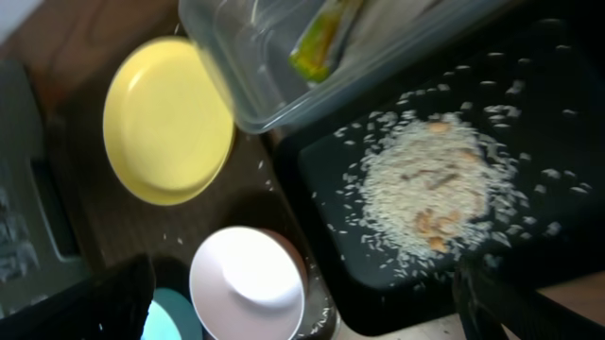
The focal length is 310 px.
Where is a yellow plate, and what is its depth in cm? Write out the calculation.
Location: (168, 127)
Edges: (126, 61), (203, 189)
Apparent size = √((203 - 126)² + (189 - 61)²) = 149 px
Real size ≈ 18.1 cm
Depth = focal length × real size / apparent size = 310 × 18.1 / 149 = 37.7 cm
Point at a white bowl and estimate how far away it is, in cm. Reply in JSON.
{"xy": [247, 275], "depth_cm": 33.3}
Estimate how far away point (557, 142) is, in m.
0.236
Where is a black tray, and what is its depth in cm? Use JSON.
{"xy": [385, 302], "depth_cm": 28.4}
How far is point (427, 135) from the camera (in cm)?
26.7
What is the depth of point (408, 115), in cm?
27.3
